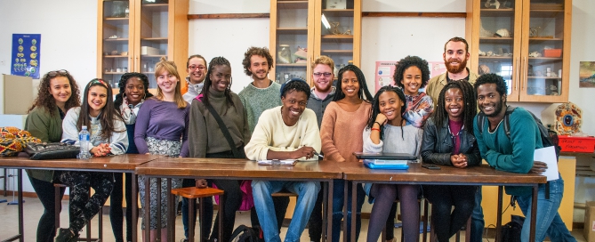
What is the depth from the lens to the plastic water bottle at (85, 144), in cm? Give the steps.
Edges: (84, 125), (84, 159)
Real size across the line of sight ≈ 19.7 cm
Apparent size = 159 - 125 = 34 px
Focal length ≈ 410 px
Depth = focal length * real size / apparent size = 410 * 19.7 / 34 = 237.6 cm
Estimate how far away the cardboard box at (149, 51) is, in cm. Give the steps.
Edges: (140, 50), (159, 51)
Real size across the line of sight ≈ 19.8 cm
Apparent size = sqrt((159 - 140)^2 + (51 - 50)^2) = 19 px
Depth = focal length * real size / apparent size = 410 * 19.8 / 19 = 427.3 cm
